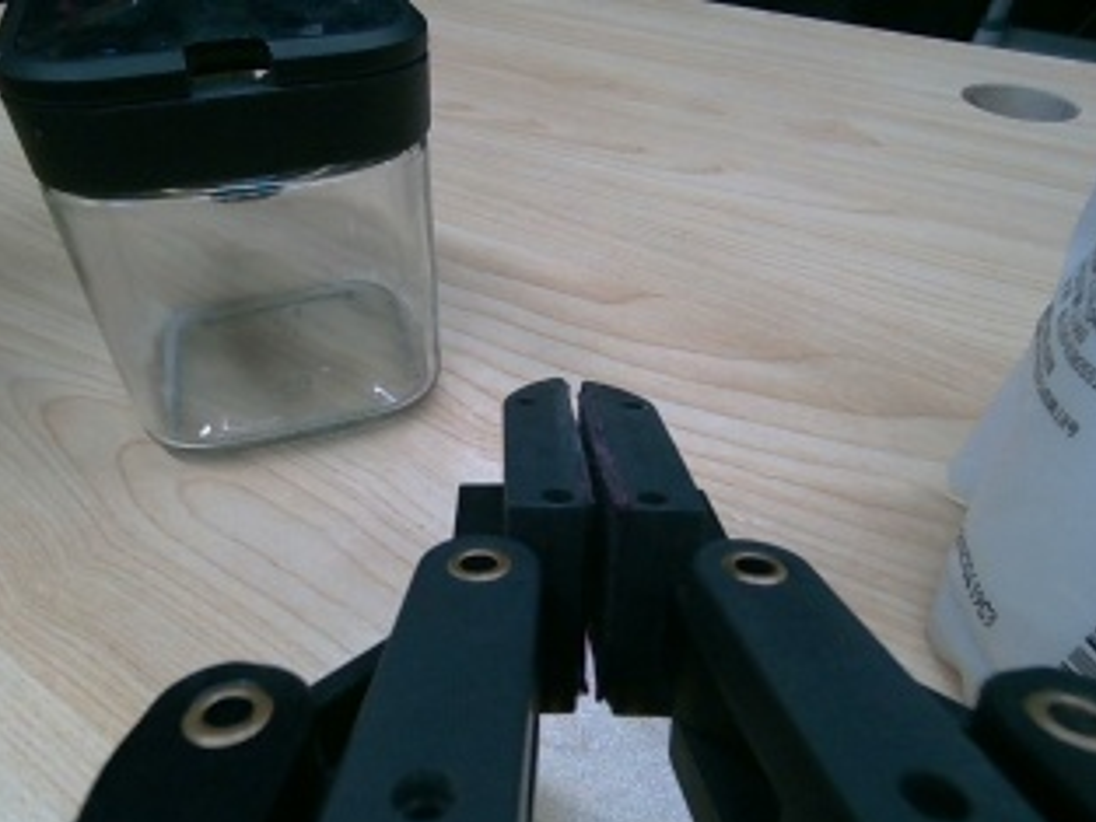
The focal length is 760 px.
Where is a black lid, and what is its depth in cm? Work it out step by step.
Position in the image: (169, 96)
Edge pixels: (5, 97), (425, 97)
Apparent span = 425 − 5 = 420 px
Physical span ≈ 6.9 cm
Depth = focal length × physical span / apparent span = 760 × 6.9 / 420 = 12.5 cm
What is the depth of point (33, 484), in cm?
17.0
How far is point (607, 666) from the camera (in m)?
0.081
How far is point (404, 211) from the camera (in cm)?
15.4
